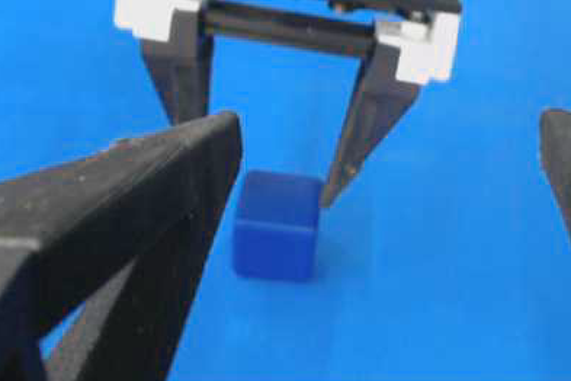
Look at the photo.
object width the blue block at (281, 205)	3.7 cm
